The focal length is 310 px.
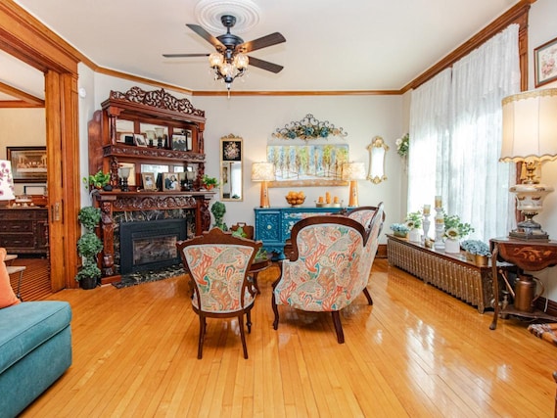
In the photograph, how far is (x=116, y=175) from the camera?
435 centimetres

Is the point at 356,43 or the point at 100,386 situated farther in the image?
the point at 356,43

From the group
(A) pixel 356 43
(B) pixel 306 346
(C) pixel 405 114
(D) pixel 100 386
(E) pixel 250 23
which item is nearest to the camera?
(D) pixel 100 386

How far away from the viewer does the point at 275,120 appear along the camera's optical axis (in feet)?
18.8

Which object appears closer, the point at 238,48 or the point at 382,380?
the point at 382,380

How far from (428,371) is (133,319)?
2637mm

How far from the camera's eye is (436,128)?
15.1 feet

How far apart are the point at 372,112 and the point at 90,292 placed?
540 centimetres

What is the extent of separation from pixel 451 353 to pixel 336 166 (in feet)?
12.6

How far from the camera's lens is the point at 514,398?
1930 mm

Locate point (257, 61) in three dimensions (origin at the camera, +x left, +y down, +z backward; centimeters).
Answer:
(21, -145, -303)

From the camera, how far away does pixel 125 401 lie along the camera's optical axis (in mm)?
1852

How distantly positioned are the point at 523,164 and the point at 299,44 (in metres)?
2.77

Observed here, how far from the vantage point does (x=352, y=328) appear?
292 centimetres

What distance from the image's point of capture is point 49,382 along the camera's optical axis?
75.4 inches

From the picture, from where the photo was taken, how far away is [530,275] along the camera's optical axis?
2.94 meters

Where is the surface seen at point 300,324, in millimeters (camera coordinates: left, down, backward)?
(-201, 1111, -2994)

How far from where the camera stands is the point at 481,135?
12.1 ft

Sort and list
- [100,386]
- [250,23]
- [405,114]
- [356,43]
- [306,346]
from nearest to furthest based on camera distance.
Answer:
1. [100,386]
2. [306,346]
3. [250,23]
4. [356,43]
5. [405,114]

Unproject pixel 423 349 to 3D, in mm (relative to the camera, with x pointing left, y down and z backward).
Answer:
(-1146, 1120, -2513)

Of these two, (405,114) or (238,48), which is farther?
(405,114)

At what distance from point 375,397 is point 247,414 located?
2.59 feet

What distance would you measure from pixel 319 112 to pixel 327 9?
2.69 meters
